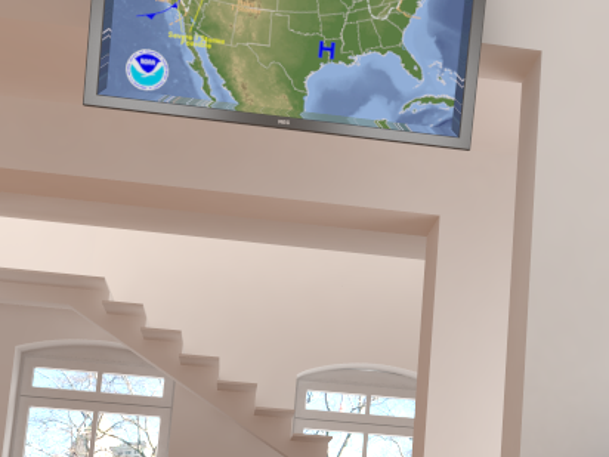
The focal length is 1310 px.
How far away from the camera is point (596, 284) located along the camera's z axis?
481 cm

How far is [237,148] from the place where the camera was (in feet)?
24.3

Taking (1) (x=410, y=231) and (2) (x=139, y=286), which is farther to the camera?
(2) (x=139, y=286)

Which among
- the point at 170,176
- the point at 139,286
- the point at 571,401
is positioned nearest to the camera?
the point at 571,401

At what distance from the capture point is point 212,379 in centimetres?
1037

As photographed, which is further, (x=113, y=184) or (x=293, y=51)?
(x=113, y=184)

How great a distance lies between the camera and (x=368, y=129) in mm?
4821

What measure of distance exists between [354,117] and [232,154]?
2.64m

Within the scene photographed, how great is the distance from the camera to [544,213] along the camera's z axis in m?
4.86

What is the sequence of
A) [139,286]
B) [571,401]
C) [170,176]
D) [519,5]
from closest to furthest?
[571,401] → [519,5] → [170,176] → [139,286]

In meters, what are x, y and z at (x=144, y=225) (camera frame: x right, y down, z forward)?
(-1.17, -0.01, 9.90)

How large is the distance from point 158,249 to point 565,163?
6.75 meters

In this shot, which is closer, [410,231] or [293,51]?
[293,51]

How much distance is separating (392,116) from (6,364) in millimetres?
6896

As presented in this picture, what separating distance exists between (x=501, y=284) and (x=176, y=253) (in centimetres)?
453

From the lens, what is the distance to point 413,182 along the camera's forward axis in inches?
293

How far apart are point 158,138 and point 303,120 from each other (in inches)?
107

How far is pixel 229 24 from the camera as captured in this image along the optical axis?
15.8ft

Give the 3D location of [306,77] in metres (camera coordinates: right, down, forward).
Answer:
(0.01, -0.54, 4.82)

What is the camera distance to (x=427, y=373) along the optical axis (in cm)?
722

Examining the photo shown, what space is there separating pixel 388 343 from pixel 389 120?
257 inches

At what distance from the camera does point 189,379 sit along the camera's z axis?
1036cm

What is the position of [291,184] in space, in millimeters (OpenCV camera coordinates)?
(-64, -243, 7387)
